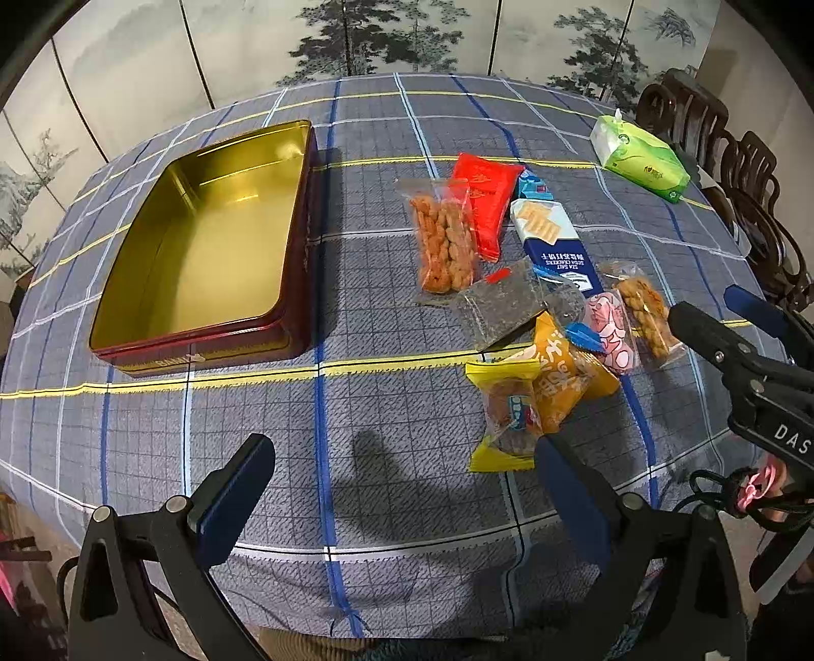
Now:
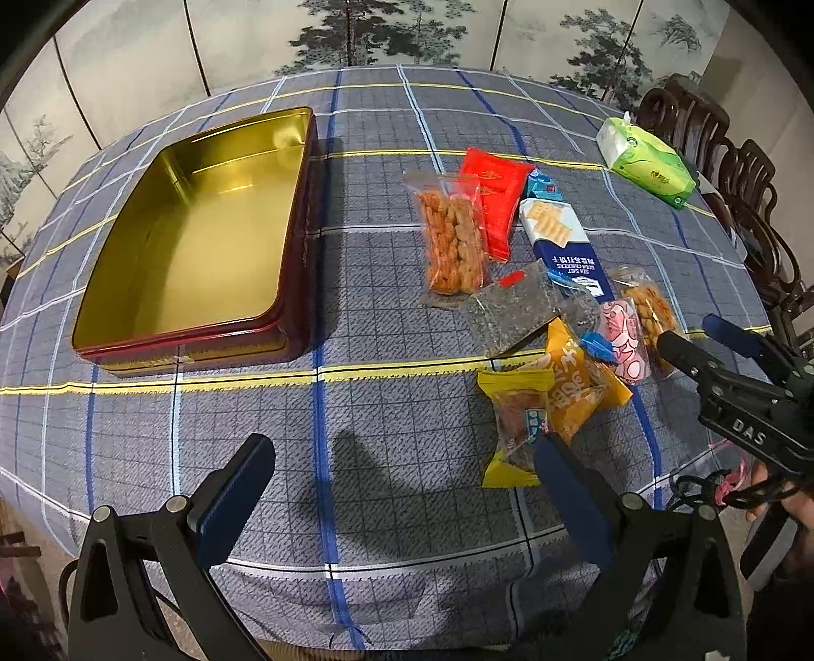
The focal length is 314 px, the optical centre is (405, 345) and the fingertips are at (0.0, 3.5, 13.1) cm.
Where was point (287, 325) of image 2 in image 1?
[290, 325]
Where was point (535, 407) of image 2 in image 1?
[518, 393]
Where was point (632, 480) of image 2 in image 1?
[624, 468]
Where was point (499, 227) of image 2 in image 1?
[489, 228]
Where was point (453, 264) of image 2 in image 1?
[444, 264]
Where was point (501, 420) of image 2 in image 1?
[488, 408]
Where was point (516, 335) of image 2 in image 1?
[503, 328]
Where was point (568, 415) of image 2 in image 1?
[554, 402]
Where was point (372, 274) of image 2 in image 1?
[368, 276]
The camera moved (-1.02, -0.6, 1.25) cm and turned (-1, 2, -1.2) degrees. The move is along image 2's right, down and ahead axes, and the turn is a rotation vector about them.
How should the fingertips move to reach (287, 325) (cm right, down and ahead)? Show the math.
Match in image 1: (290, 325)
Lens distortion: small
With the camera's turn undone = (290, 325) rotated by (1, -2, 1.2) degrees = (278, 317)
Disparity in x = 278 - 287 = -9 px, too small to triangulate
Estimated depth: about 15.0 cm
Right of the camera: about -6.0 cm
Down from the camera: about -1.0 cm
Offset = (right, down, depth) - fingertips = (-6.0, -1.0, 15.0) - (0.0, 3.5, 13.1) = (-6.0, -4.5, 1.9) cm
Between the fingers? no
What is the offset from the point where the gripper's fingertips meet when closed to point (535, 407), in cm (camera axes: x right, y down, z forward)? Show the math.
Match in image 1: (518, 393)
Lens distortion: too large to triangulate
Estimated depth: about 13.1 cm
Right of the camera: about 5.9 cm
Down from the camera: about 2.8 cm
Offset = (right, down, depth) - fingertips = (5.9, 2.8, 13.1) - (0.0, 3.5, 13.1) = (5.9, -0.7, 0.0) cm
Between the fingers? no
